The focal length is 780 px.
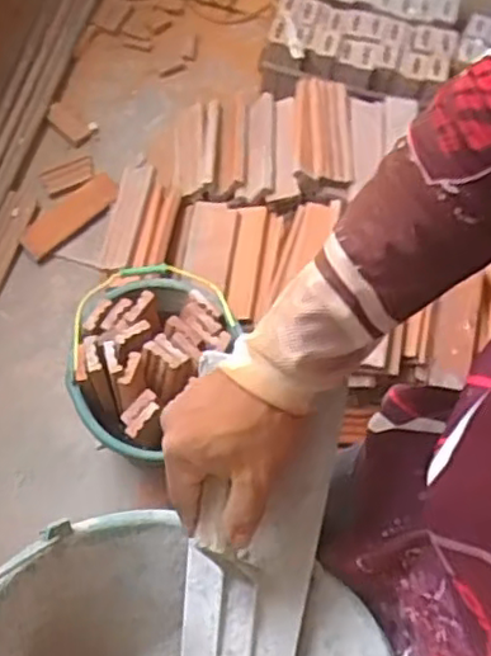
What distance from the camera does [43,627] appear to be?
1.787 ft

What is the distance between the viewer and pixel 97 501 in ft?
4.27

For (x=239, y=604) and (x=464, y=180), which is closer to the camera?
(x=464, y=180)

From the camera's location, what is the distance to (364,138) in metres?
1.52

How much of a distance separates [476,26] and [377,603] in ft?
4.37

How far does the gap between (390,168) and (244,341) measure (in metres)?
0.13

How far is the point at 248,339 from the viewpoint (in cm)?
49.5

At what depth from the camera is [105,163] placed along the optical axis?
5.334 ft

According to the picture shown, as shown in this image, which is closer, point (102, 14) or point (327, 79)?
point (327, 79)

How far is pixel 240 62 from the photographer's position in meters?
1.84

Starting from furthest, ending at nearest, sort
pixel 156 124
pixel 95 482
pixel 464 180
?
pixel 156 124 > pixel 95 482 > pixel 464 180

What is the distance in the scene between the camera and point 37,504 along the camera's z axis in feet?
4.23

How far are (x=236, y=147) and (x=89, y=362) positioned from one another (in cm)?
56.0

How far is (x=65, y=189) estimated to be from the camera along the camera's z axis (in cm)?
155.0

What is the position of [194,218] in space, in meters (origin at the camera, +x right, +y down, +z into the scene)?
(-0.099, -0.200, 1.459)

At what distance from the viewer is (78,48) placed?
1.71 meters

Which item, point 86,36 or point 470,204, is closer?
point 470,204

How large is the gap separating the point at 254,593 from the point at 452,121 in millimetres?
342

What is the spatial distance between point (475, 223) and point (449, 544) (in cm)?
18.4

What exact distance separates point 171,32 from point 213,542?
1.50 meters

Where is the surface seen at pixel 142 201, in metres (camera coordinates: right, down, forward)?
(-0.205, -0.245, 1.521)

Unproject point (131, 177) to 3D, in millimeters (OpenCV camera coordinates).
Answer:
(-236, -304, 1585)

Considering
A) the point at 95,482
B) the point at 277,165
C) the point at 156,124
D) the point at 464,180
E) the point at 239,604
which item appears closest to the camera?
the point at 464,180
